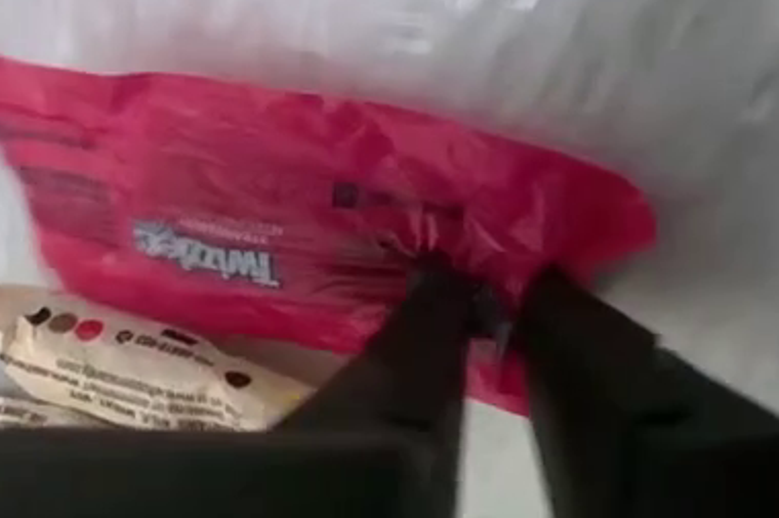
> how big is the flat red packet at x=247, y=220 lengthwise
3.4 in.
> Estimate the distance from the camera to the flat red packet at x=247, y=220.
3.7 in.
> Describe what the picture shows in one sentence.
A dark gripper reaches toward a pinkish-red Twizzlers packet lying on a pale surface, with a cream wrapper printed with dark text partly visible beside it.
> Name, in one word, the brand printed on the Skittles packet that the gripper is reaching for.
Twizzlers
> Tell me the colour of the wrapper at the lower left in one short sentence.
The wrapper at the lower left is cream.
